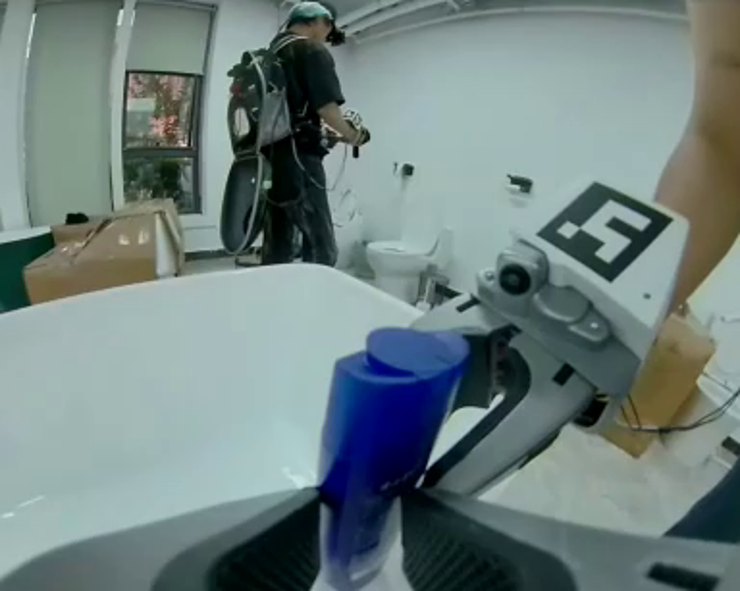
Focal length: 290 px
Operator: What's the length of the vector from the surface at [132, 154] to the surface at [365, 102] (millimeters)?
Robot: About 2296 mm.
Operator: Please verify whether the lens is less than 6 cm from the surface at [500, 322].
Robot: No.
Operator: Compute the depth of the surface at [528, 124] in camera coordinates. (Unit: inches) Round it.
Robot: About 72 in.
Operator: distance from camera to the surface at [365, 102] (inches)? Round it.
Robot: About 112 in.
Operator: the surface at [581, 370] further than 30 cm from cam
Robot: No.
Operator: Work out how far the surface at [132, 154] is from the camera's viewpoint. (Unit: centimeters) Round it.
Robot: About 210 cm.
